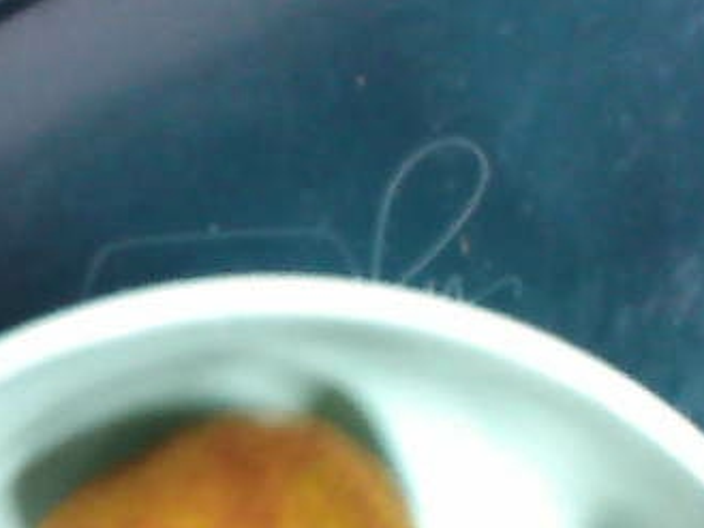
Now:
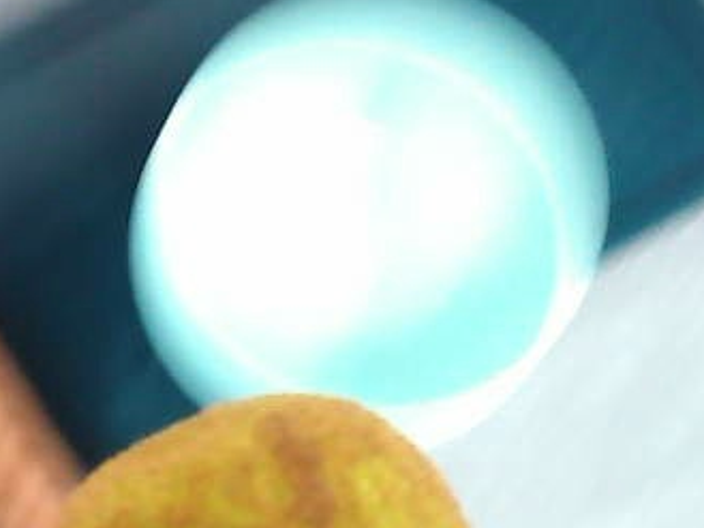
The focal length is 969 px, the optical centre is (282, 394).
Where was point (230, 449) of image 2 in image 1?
moved
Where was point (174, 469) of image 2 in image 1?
moved
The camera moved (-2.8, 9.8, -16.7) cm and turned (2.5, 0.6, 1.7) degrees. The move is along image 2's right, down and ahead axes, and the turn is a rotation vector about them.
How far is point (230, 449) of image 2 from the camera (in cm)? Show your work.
Same point in image 1: it moved, so can't triangulate
Estimated depth ~ 10.9 cm
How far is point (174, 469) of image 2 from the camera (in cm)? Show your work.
Same point in image 1: it moved, so can't triangulate
Estimated depth ~ 10.8 cm
